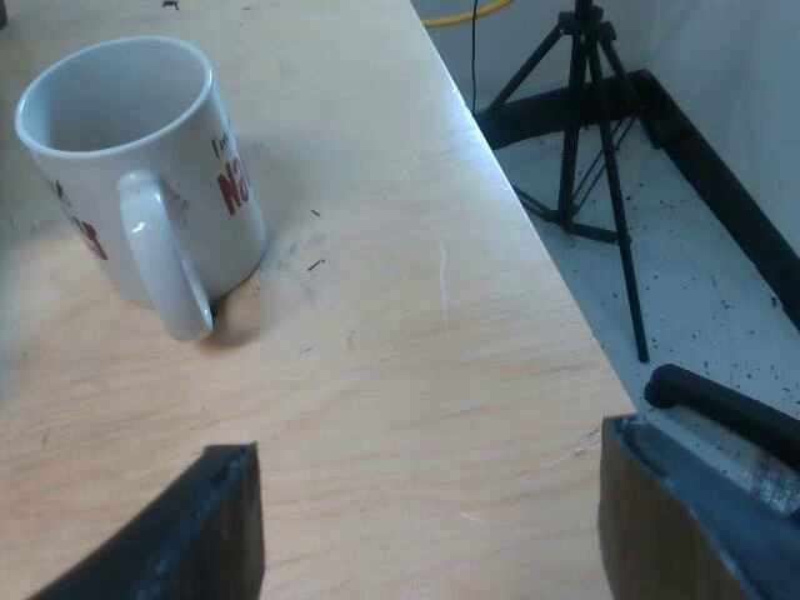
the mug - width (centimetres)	7.7
